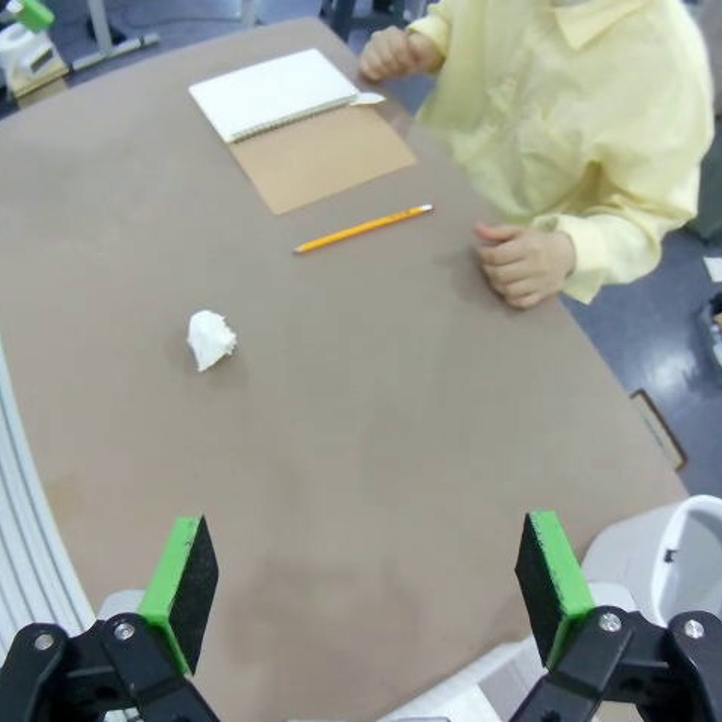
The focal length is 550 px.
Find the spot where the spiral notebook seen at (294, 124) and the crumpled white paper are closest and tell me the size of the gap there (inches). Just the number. 6.2
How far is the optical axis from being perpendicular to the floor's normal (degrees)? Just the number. 65
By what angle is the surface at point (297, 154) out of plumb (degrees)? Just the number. 90
